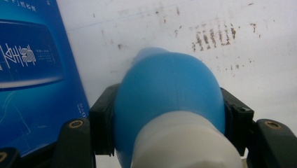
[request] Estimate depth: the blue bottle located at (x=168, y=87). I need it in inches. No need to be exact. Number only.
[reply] 3
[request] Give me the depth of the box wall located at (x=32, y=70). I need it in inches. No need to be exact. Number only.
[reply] 6
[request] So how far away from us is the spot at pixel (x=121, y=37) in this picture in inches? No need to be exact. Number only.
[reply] 9
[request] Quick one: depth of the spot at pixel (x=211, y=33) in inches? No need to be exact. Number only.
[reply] 9
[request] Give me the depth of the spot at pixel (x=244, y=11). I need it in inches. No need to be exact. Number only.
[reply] 9
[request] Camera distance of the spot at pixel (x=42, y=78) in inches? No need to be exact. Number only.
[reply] 6
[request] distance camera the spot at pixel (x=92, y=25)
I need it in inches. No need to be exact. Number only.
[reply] 9
